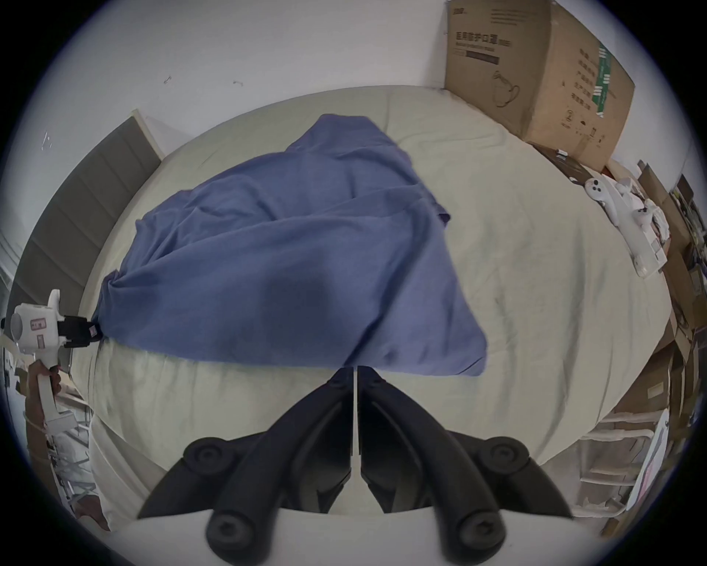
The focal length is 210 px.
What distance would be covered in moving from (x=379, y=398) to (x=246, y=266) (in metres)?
0.167

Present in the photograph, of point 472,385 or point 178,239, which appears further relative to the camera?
point 178,239

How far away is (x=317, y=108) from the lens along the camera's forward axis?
48.4 cm

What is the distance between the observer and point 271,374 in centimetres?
16.5

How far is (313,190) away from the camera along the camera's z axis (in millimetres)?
254

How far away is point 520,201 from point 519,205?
0.012m

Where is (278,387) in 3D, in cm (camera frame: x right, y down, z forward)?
(-6.5, 9.0, 15.9)

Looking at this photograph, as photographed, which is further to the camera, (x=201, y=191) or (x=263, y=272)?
(x=201, y=191)

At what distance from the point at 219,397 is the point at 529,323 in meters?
0.317

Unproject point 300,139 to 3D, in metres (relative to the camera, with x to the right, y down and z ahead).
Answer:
(-0.104, -0.283, 0.341)

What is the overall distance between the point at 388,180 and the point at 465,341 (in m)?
0.215

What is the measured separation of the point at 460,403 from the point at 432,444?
12.1 centimetres

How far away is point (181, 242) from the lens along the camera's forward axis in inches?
9.30

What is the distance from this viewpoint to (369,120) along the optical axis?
35.5 cm

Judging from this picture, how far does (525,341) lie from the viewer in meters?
0.151

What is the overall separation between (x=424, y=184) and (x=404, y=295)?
17.5 cm

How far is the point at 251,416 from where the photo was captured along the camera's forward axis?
0.149 metres

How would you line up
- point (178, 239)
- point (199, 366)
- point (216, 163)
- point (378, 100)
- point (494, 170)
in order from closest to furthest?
1. point (199, 366)
2. point (178, 239)
3. point (494, 170)
4. point (216, 163)
5. point (378, 100)

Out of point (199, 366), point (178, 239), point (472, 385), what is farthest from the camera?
point (178, 239)

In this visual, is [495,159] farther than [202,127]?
No

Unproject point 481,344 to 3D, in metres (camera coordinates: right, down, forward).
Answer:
(0.110, 0.052, 0.153)

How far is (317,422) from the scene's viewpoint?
0.198 feet

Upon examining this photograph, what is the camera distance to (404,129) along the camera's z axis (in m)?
0.350
